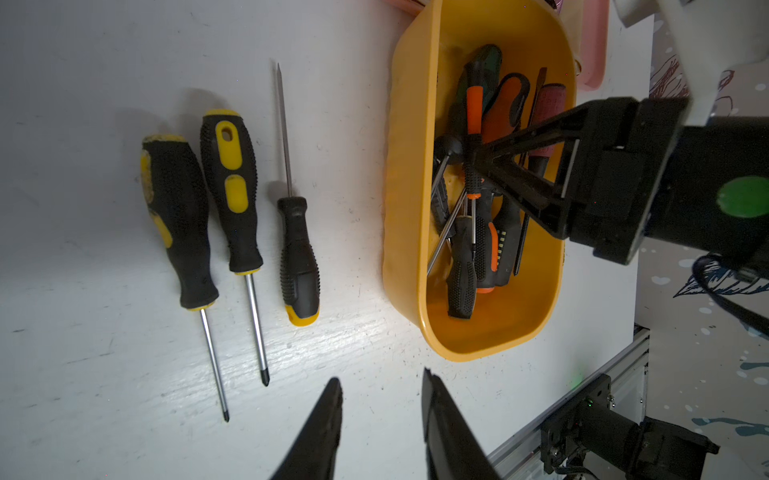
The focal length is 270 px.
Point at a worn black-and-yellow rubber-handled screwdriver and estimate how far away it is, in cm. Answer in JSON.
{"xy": [225, 141], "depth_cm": 13.7}
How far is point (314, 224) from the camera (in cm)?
18.7
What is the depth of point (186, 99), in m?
0.145
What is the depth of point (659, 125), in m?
0.108
